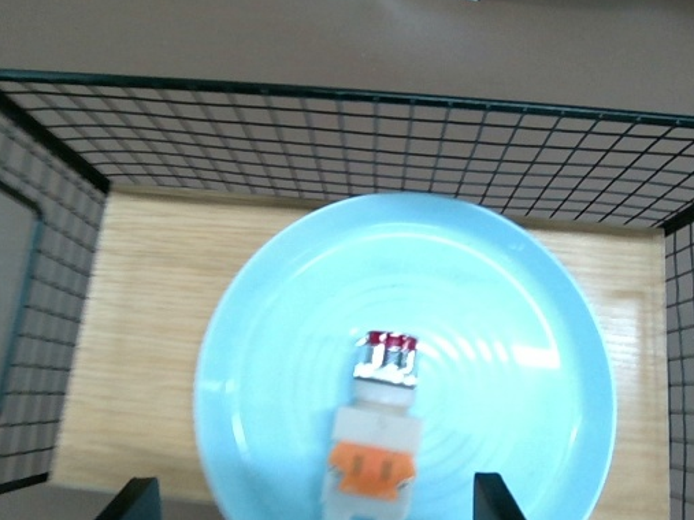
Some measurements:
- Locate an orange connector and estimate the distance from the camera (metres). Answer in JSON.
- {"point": [377, 446], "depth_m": 0.21}
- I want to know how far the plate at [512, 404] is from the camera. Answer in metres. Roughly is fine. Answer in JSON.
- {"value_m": 0.24}
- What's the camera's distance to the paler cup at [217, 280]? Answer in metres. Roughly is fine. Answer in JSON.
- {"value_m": null}
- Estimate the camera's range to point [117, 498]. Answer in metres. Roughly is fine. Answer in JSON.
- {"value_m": 0.13}
